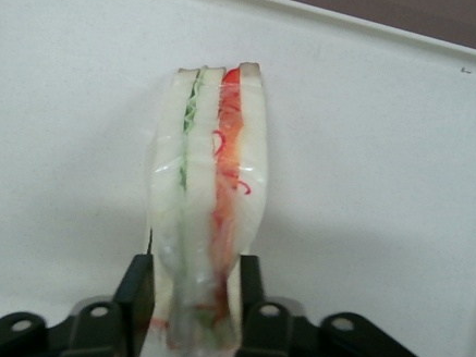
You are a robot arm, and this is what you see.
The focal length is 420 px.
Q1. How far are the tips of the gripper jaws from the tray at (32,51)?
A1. ~0.152 m

